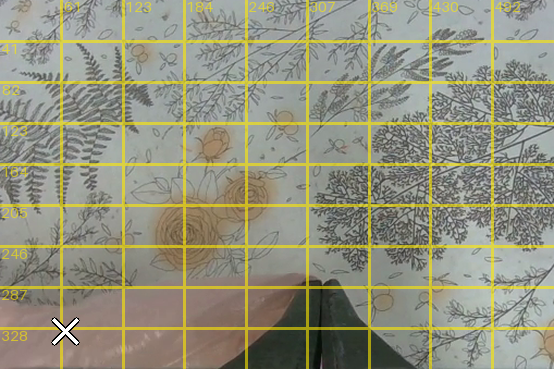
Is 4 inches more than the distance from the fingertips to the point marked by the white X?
No.
